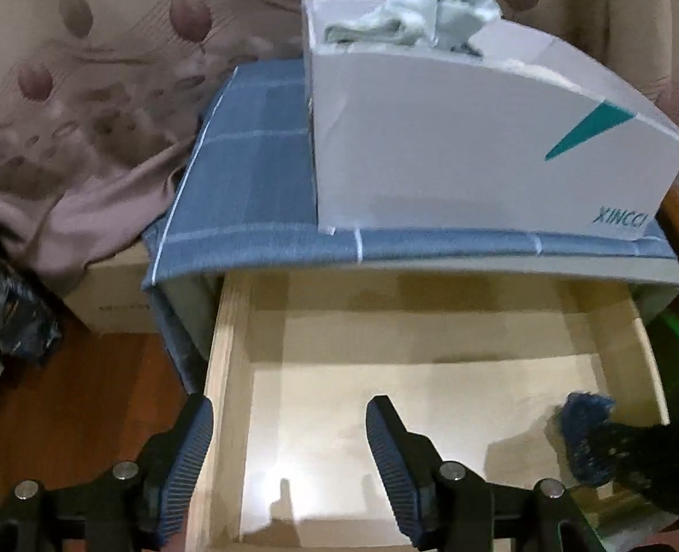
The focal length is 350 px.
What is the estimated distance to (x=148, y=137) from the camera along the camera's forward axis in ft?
1.57

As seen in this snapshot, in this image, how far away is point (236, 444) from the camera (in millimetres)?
236

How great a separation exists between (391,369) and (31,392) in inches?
30.97

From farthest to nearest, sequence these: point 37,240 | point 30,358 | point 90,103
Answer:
point 30,358 > point 37,240 > point 90,103

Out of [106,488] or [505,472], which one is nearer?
[106,488]

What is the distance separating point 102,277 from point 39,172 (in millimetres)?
241

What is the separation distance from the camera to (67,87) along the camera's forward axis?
354mm

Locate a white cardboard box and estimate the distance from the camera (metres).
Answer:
[466, 139], 0.166 metres

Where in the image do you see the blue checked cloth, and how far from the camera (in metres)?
(248, 168), 0.255 metres

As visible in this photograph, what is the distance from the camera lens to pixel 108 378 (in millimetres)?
583

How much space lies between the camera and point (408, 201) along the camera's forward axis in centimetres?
19.9

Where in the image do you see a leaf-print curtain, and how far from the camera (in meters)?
(92, 53), 0.319 meters

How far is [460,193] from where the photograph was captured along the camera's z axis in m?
0.20

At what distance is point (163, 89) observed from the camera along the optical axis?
1.366 feet

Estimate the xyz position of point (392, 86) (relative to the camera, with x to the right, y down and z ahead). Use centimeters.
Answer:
(2.6, -8.6, 14.3)

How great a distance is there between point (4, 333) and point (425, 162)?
31.11 inches

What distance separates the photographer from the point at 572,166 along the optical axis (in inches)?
6.96

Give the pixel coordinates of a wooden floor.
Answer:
[81,399]

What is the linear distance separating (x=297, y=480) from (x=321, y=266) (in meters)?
0.17

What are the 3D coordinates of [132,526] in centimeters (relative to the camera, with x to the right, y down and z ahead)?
(-4.1, 5.1, 5.0)

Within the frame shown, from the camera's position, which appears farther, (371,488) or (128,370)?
(128,370)
